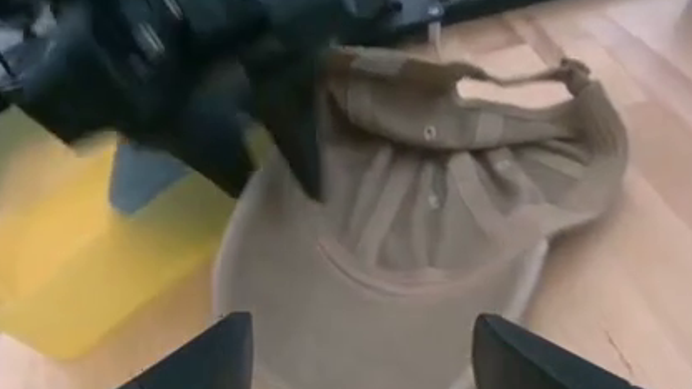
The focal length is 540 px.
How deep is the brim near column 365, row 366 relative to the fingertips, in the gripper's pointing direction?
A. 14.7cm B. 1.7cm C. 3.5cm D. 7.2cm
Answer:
A
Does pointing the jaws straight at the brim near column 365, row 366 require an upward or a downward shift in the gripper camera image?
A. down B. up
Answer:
A
